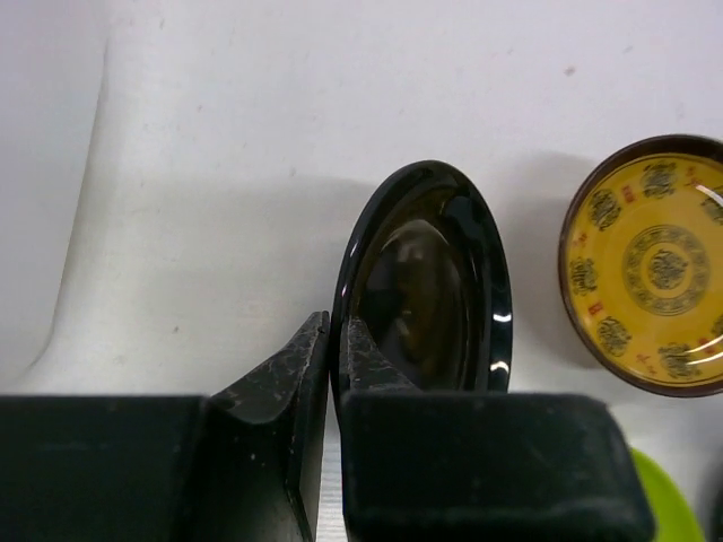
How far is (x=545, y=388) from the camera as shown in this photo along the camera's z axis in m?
0.283

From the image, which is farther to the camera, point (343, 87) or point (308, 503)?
point (343, 87)

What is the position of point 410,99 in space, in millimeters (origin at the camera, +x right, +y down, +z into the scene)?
(40, -123, 309)

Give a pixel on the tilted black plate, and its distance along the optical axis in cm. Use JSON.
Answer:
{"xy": [424, 295], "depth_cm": 18.8}

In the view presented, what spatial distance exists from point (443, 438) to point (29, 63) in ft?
1.045

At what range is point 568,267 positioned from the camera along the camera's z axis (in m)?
0.250

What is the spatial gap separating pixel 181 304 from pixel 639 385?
0.257 metres

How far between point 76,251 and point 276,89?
15.4 centimetres

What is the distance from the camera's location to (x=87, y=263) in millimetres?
235

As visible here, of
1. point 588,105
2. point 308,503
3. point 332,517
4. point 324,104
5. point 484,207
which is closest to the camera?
point 308,503

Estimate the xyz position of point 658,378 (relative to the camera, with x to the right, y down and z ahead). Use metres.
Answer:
(0.172, 0.058, 0.247)

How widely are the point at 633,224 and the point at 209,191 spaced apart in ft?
0.824

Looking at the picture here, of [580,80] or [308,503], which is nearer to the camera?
[308,503]

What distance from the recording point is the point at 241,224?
26.0 centimetres

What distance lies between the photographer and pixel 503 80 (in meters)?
0.333

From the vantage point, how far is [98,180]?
246 millimetres

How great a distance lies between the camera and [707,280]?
0.834ft

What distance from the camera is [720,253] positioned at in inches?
10.00
